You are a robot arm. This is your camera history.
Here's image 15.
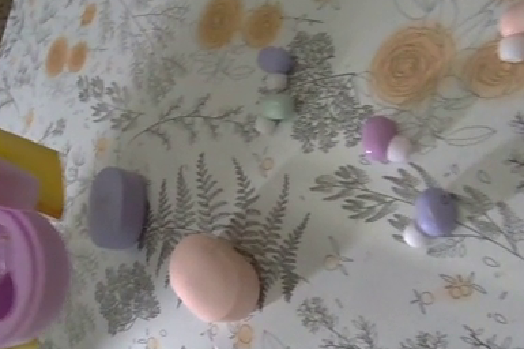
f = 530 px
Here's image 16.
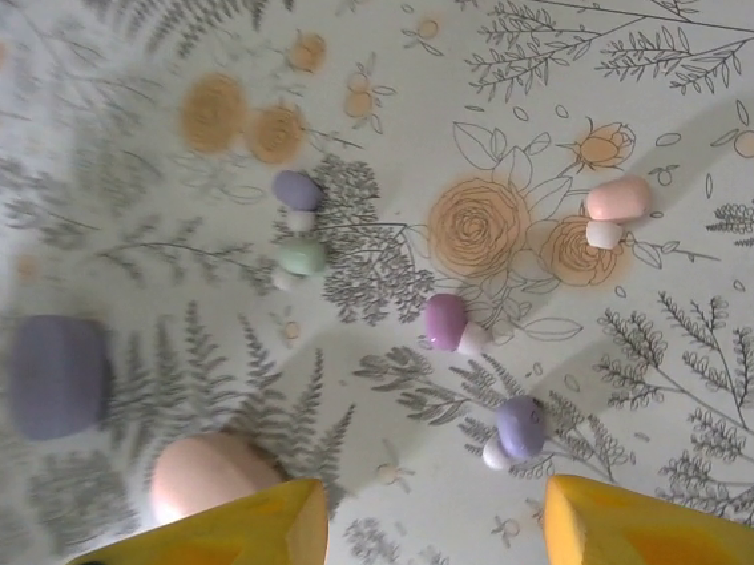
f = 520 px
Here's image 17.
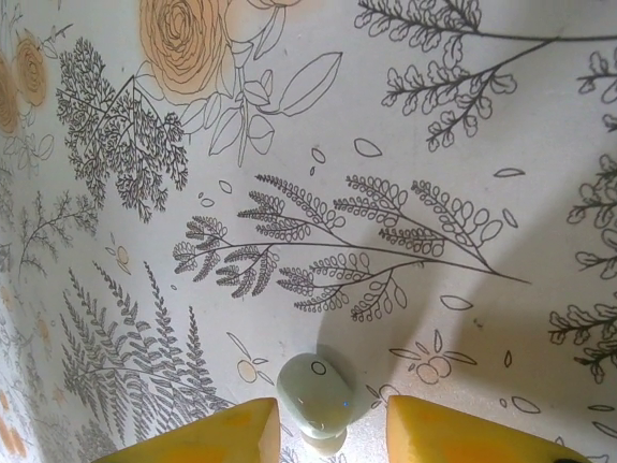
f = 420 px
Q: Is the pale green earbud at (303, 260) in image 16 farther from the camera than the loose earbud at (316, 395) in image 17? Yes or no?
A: Yes
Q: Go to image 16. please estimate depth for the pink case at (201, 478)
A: 20 centimeters
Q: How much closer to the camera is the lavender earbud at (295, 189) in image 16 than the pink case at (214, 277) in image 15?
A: 8 centimeters
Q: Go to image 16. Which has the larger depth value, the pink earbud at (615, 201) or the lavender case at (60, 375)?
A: The lavender case
